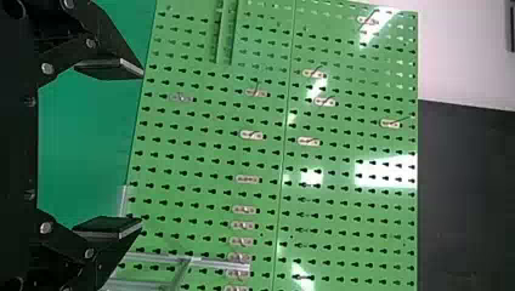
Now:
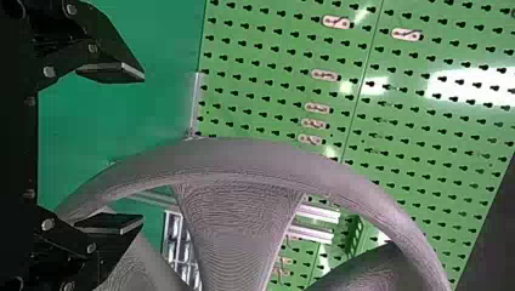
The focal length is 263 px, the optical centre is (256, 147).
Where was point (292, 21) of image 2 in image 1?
[214, 135]
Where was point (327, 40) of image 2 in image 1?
[246, 149]
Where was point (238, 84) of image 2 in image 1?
[167, 194]
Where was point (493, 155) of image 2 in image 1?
[403, 236]
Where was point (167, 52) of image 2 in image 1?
[88, 172]
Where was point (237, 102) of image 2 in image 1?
[166, 211]
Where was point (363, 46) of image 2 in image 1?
[277, 152]
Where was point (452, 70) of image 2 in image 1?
[350, 166]
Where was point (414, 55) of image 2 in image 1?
[319, 157]
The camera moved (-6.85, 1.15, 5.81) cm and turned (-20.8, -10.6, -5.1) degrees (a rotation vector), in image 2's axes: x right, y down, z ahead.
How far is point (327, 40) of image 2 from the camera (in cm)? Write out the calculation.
Same point in image 1: (246, 149)
Lens distortion: small
Corrected for the turn = (246, 149) rotated by (20.8, 10.6, 5.1) degrees = (301, 50)
Parallax in x = 301 - 327 = -26 px
Pixels from centre = 301 - 256 = 45 px
Depth = (focal length · move right - pixels from centre · move ahead) / parallax = (263 · (-6.85) - 45 · 5.81) / (-26) = (-1801.55 - 261.45) / (-26) = -2063 / (-26) = 79.3 cm
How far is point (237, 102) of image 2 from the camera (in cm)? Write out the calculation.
Same point in image 1: (166, 211)
Lens distortion: small
Corrected for the turn = (166, 211) rotated by (20.8, 10.6, 5.1) degrees = (218, 108)
Parallax in x = 218 - 237 = -19 px
Pixels from centre = 218 - 256 = -38 px
Depth = (focal length · move right - pixels from centre · move ahead) / parallax = (263 · (-6.85) - (-38) · 5.81) / (-19) = (-1801.55 - (-220.78)) / (-19) = -1580.77 / (-19) = 83.2 cm
